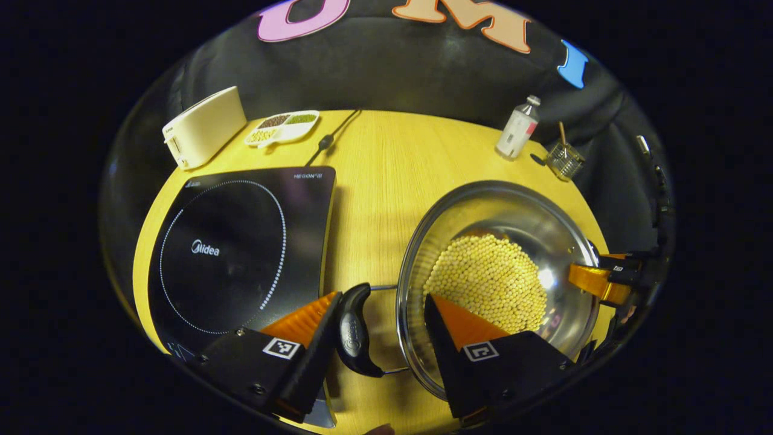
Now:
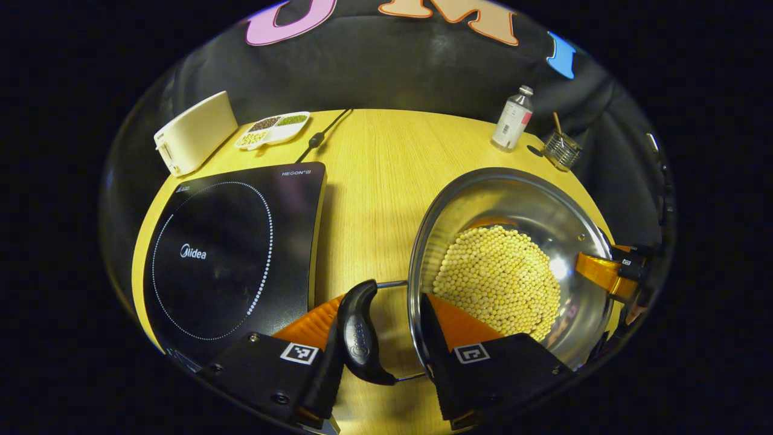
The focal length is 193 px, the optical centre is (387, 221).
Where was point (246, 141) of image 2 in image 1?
[256, 138]
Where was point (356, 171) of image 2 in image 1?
[363, 175]
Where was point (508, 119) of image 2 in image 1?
[513, 128]
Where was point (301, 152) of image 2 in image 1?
[310, 153]
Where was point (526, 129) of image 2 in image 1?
[531, 138]
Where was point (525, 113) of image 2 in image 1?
[531, 123]
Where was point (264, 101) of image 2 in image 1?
[274, 98]
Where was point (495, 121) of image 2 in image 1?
[500, 128]
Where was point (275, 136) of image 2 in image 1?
[285, 135]
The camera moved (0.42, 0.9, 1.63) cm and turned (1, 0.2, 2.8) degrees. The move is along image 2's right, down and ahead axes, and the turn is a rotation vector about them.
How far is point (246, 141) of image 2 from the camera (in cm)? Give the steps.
Same point in image 1: (256, 138)
Lens distortion: too large to triangulate
Estimated depth ≈ 28.6 cm
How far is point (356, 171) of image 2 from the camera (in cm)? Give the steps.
Same point in image 1: (363, 175)
Lens distortion: too large to triangulate
Estimated depth ≈ 26.0 cm
